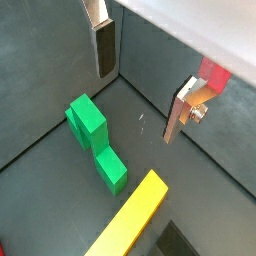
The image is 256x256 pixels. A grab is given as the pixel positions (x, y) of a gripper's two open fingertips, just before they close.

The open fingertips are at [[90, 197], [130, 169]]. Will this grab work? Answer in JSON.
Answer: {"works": false, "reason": "off_balance"}

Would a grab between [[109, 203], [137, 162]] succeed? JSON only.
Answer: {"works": false, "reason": "off_balance"}

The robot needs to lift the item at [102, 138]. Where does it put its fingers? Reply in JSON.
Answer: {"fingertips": [[64, 133], [113, 120]]}

